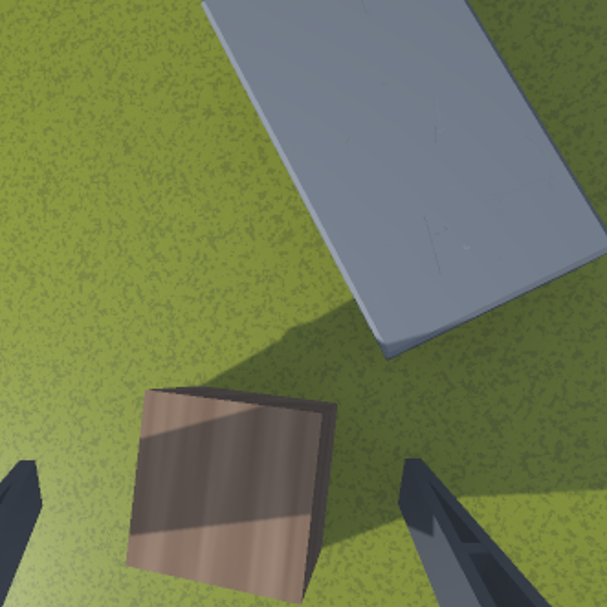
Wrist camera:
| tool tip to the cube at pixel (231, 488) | 2.0 cm |
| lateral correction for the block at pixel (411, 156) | right |
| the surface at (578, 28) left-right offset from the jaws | right by 7.4 cm |
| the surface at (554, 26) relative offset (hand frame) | right by 7.0 cm, up by 8.6 cm and forward by 3.9 cm |
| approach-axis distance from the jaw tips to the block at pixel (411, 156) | 1.2 cm |
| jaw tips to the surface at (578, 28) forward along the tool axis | 3.7 cm |
